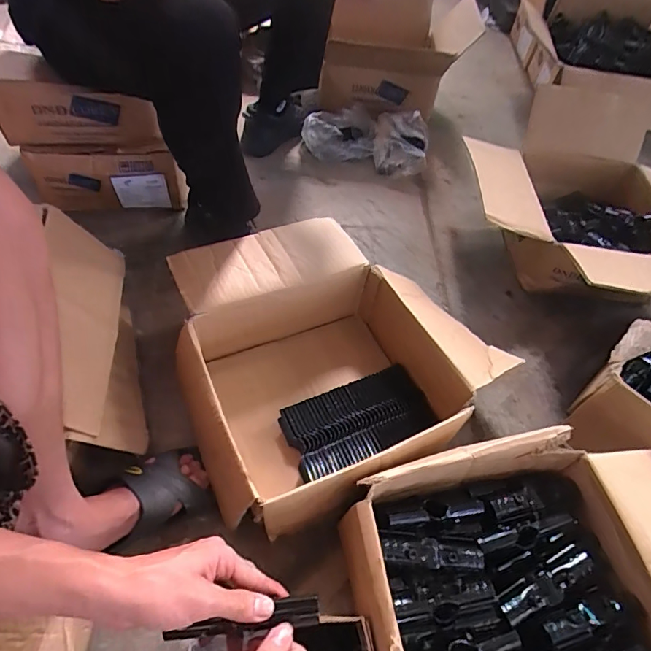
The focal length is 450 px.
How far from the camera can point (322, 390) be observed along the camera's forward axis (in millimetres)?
738

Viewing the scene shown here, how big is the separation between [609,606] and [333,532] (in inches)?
13.10

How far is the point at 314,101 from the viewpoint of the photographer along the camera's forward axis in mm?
1210

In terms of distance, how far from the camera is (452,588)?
51.7cm

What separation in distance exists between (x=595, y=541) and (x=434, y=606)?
241 mm

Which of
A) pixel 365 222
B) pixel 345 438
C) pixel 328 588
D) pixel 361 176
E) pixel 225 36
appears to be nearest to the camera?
pixel 225 36

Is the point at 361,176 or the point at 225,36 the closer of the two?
the point at 225,36

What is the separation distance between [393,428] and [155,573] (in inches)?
16.54

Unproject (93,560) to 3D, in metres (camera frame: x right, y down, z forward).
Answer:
(-0.172, 0.174, 0.334)

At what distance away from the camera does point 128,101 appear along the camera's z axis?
75.1cm

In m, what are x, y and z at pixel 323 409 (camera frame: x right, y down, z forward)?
(-0.003, 0.129, 0.692)

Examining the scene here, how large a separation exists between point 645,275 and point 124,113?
96.0 centimetres

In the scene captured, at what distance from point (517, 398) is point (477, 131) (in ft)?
2.911

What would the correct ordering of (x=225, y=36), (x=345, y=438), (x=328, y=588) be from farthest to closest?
1. (x=345, y=438)
2. (x=328, y=588)
3. (x=225, y=36)

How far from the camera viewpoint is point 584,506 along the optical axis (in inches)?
23.27

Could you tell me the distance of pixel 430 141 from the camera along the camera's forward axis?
1214 millimetres

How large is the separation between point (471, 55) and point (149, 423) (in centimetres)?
153.7

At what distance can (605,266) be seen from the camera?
0.806 m

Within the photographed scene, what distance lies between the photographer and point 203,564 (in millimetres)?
362

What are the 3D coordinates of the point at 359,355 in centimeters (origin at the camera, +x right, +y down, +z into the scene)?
(5.9, 5.1, 78.4)

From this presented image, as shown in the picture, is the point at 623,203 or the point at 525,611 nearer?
the point at 525,611

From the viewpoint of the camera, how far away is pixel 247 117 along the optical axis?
3.395 ft

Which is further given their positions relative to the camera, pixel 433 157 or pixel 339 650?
pixel 433 157
